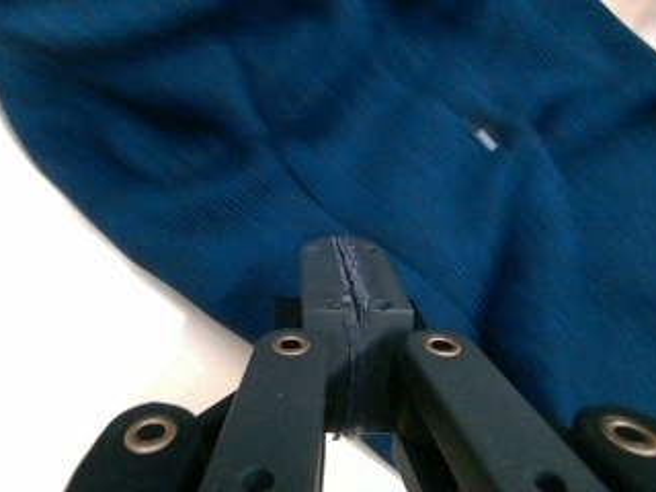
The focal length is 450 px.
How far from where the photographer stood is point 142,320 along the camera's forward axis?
0.428 ft

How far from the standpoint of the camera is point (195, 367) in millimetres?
126

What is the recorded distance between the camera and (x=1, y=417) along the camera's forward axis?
0.378ft

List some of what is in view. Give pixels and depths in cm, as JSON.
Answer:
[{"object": "table", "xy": [19, 308], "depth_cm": 12.5}]

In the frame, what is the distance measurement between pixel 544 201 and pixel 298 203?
92mm

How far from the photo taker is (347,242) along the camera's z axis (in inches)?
3.85

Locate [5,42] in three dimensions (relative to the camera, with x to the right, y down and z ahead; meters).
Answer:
(-0.100, -0.063, 0.131)

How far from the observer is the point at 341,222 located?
0.145 metres

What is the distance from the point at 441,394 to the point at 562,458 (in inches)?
0.61

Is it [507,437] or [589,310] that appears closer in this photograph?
[507,437]

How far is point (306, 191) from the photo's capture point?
0.148 m

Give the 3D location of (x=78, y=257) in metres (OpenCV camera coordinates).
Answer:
(-0.077, 0.004, 0.133)

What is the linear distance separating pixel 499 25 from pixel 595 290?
0.379 ft

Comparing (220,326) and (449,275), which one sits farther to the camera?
(449,275)

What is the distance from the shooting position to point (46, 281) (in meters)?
0.129

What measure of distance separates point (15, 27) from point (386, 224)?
0.129 metres

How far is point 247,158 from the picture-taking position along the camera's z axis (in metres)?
0.148

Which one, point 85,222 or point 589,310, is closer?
point 85,222
